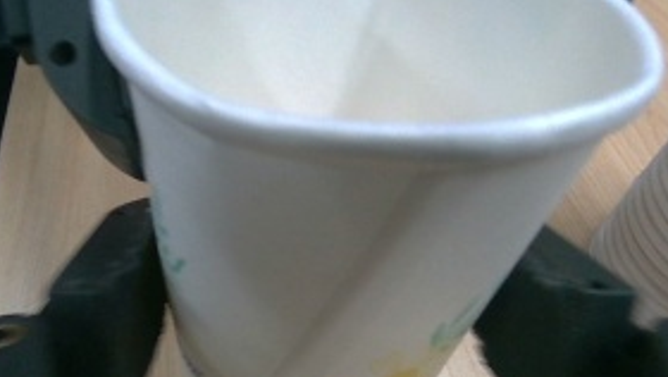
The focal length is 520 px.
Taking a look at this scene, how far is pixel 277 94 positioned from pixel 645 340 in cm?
6.3

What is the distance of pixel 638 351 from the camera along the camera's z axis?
71 mm

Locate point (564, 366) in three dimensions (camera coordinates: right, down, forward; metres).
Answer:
(0.030, 0.024, 0.072)

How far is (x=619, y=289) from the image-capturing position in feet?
0.237

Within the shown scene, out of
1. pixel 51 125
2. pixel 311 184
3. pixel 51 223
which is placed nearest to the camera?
pixel 311 184

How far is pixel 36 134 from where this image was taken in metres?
0.257

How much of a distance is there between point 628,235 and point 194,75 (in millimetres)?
179

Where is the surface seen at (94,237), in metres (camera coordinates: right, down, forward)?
(-0.038, 0.008, 0.078)

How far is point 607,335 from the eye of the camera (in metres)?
0.072

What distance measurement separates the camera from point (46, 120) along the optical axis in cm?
26.4

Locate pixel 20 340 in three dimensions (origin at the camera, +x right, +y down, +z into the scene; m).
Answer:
(-0.039, 0.019, 0.059)

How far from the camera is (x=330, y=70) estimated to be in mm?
91

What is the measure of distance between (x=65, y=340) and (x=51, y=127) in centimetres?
23.5

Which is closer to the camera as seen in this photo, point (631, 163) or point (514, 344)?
point (514, 344)

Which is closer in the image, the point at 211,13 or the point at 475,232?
the point at 475,232

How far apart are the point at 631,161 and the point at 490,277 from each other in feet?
0.785

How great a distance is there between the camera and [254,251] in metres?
0.053

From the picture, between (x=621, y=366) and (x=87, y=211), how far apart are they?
0.709 ft

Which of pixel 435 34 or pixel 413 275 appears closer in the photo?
pixel 413 275

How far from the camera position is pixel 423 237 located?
5.1 centimetres

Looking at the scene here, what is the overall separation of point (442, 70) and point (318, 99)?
2.2 centimetres

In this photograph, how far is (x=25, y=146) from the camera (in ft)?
0.823

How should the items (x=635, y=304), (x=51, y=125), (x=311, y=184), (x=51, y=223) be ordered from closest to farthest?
(x=311, y=184) → (x=635, y=304) → (x=51, y=223) → (x=51, y=125)
